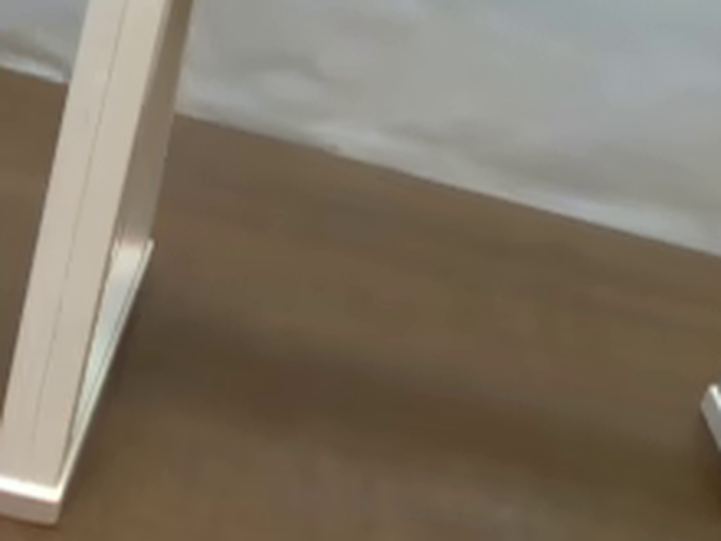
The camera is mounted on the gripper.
### Quick one: depth of the spot at pixel (660, 463) (centimeters)? Answer in a sentence.
The spot at pixel (660, 463) lies at roughly 46.4cm from the camera.

### Quick one: depth of the spot at pixel (417, 178) (centimeters)? Answer in a sentence.
The spot at pixel (417, 178) lies at roughly 64.7cm from the camera.

### Quick one: depth of the spot at pixel (378, 536) (centimeters)? Answer in a sentence.
The spot at pixel (378, 536) lies at roughly 37.6cm from the camera.

